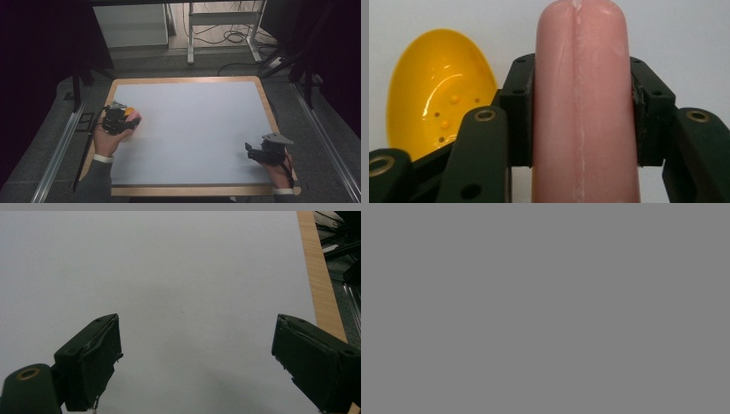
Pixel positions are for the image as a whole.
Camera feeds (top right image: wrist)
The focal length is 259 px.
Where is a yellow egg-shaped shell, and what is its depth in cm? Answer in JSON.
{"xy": [436, 96], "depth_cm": 20.0}
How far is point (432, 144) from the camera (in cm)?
18.7
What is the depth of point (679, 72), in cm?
25.9
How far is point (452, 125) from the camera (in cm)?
19.5
